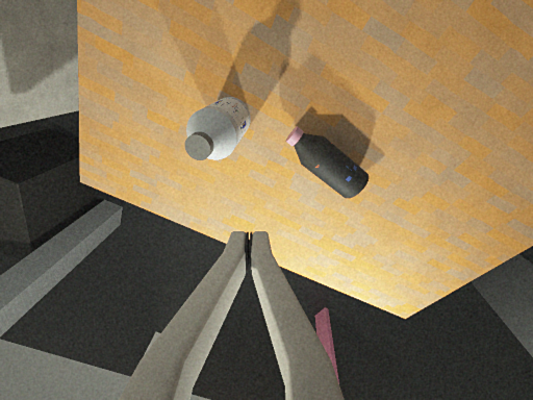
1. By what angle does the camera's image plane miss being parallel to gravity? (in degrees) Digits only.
57
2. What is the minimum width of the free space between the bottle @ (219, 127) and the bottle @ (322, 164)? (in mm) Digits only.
69
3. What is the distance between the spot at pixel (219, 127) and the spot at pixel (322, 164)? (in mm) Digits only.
174
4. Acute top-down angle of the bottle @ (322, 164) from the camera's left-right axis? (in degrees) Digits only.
36
